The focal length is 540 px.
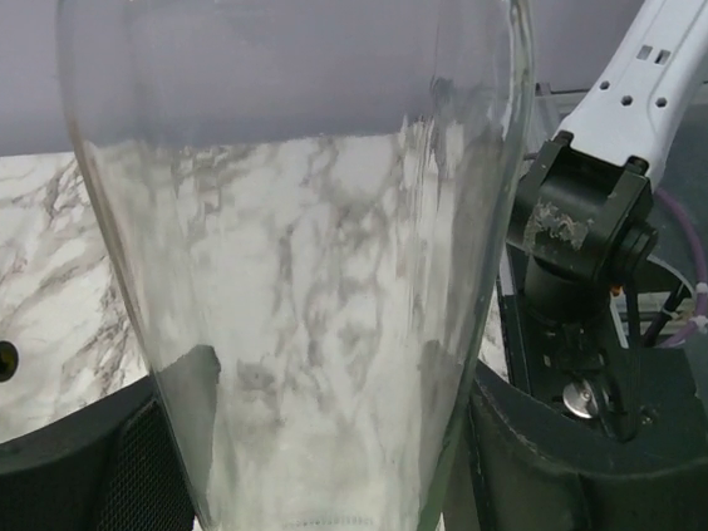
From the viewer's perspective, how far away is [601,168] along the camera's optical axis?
331mm

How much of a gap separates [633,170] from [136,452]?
1.059 feet

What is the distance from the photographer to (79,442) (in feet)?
0.254

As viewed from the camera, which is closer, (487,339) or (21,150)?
(487,339)

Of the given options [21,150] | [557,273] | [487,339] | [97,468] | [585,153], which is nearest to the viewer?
[97,468]

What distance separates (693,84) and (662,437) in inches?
8.91

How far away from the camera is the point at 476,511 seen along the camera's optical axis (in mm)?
89

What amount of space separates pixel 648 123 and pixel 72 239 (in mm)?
533

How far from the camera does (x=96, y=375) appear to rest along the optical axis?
0.451 meters

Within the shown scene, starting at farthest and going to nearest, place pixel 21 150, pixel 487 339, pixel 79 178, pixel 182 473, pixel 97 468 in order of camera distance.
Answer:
pixel 21 150
pixel 79 178
pixel 487 339
pixel 182 473
pixel 97 468

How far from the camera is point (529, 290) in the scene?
1.393ft

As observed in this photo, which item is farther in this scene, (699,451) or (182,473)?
(699,451)

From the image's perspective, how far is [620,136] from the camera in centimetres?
32.7

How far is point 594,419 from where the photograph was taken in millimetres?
376

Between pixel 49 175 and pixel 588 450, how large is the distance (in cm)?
71.0

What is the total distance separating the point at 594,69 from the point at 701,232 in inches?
9.57

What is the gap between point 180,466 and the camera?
0.100m

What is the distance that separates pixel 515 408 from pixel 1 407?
48.1 centimetres

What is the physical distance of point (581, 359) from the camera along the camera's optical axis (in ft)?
1.327

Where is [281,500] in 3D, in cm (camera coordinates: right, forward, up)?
(-1.0, 7.5, -3.3)

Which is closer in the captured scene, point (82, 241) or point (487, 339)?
point (487, 339)

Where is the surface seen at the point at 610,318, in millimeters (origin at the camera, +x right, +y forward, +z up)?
(201, 424, -41)

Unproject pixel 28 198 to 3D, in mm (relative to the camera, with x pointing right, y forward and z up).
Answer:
(-376, 623, 77)
